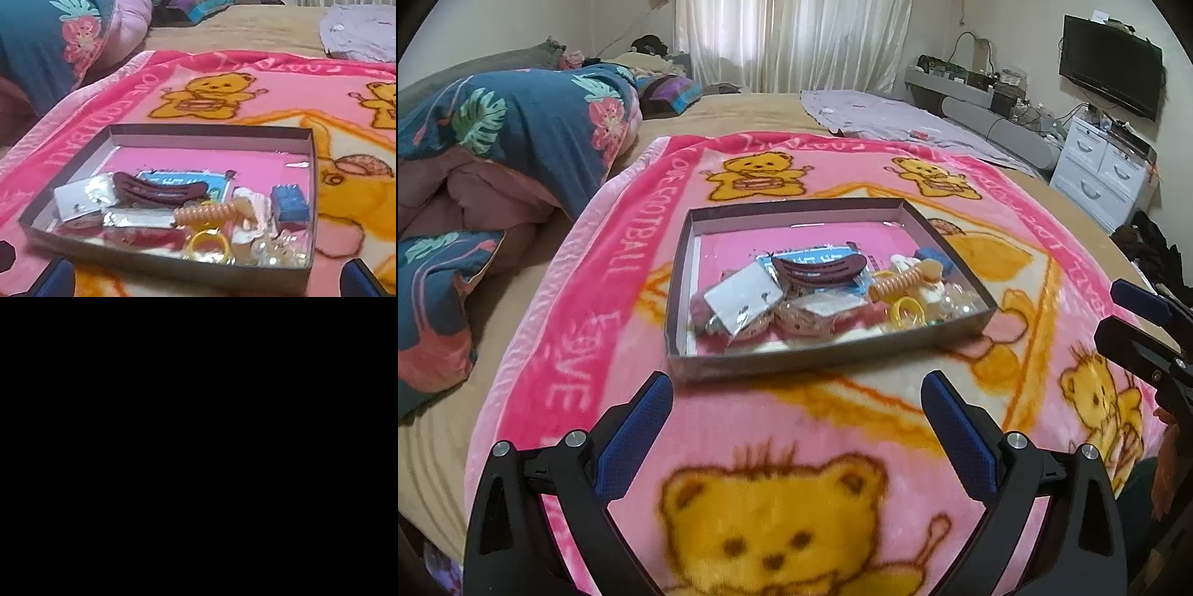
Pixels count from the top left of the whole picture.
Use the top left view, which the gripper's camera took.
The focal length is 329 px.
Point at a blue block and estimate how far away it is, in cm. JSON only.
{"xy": [291, 202], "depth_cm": 30.9}
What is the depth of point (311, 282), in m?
0.268
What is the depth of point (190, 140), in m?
0.462
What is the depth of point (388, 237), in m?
0.290
